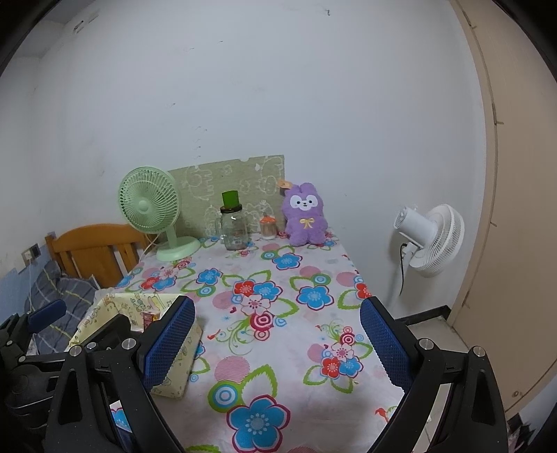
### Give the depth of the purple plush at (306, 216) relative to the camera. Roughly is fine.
67 centimeters

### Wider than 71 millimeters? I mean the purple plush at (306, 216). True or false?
true

